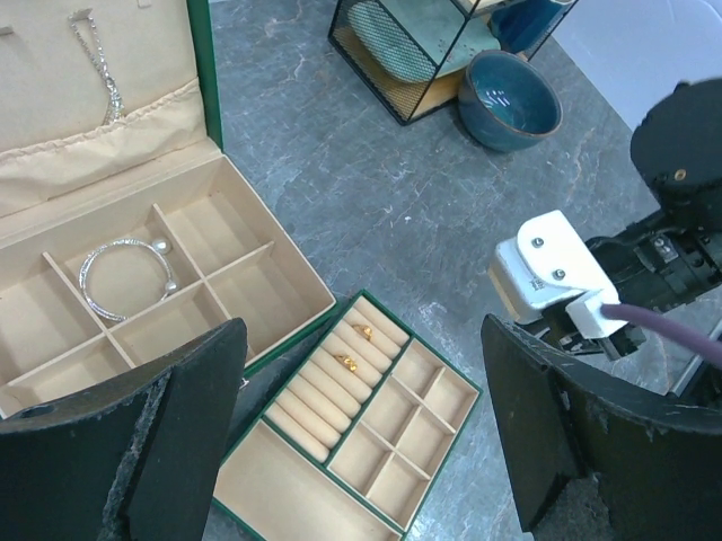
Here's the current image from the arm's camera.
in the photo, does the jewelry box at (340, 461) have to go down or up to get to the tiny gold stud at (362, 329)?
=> up
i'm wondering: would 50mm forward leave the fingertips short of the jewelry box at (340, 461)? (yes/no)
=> no
